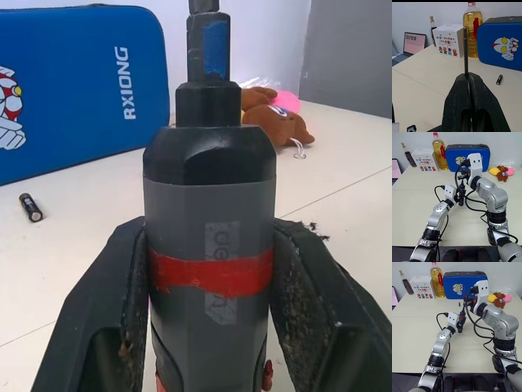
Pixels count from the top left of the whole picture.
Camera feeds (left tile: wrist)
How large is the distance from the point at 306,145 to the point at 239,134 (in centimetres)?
43.8

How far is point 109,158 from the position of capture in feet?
1.463

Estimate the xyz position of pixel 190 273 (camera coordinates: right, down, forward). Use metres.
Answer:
(-0.001, 0.018, 0.075)

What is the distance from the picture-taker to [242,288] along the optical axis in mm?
77

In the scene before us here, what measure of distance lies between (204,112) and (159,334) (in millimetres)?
59

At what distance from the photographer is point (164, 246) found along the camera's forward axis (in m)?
0.077

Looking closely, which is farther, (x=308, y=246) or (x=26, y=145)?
(x=26, y=145)

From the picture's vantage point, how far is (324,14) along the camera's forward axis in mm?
732

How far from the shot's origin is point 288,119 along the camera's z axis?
0.454 m

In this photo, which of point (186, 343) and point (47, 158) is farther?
point (47, 158)

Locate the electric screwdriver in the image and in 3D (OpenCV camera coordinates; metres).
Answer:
(208, 211), at (0.003, 0.004, 0.072)

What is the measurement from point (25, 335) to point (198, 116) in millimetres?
192

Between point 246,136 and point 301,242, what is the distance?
27mm

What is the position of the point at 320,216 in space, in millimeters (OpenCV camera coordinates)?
(117, 20, 311)

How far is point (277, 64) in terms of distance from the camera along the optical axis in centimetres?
75.4

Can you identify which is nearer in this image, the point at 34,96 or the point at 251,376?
the point at 251,376

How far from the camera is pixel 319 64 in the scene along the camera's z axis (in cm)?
76.9

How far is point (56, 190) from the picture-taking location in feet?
1.200
